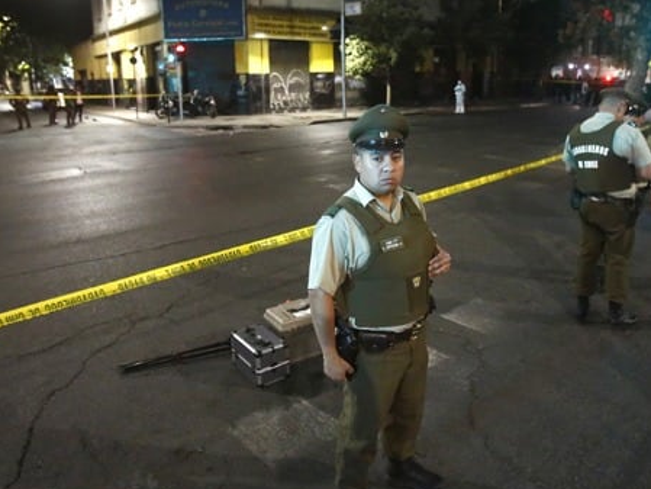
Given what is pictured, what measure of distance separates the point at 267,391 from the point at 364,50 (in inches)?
1200

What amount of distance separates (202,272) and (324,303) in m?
4.07

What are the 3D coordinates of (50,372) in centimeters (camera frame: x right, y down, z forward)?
(-194, 90, 443)

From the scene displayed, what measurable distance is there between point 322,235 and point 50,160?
48.6ft

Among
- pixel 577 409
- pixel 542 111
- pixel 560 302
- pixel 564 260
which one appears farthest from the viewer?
pixel 542 111

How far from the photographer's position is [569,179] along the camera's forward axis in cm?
1182

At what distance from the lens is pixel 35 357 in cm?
465

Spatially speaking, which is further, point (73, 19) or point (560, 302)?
point (73, 19)

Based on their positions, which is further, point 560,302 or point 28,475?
point 560,302

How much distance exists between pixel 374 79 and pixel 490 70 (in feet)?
41.1

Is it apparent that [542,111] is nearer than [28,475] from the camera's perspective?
No

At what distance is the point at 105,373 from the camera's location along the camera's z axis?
442 cm

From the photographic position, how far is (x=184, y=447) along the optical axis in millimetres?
3547

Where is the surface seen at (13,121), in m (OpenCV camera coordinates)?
(-15.37, -6.08, 30.91)

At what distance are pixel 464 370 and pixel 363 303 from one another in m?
2.06

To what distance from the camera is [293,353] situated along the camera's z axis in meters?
4.38

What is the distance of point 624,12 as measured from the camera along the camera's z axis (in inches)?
779

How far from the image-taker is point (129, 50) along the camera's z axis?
40.6 metres

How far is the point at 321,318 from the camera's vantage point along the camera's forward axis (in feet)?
8.69

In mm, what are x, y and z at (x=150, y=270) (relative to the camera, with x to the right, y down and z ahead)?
(-1829, 272, 6543)

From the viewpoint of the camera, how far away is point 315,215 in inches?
354

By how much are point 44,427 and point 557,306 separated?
4219 mm

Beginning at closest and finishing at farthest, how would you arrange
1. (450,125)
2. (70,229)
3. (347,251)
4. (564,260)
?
(347,251) → (564,260) → (70,229) → (450,125)
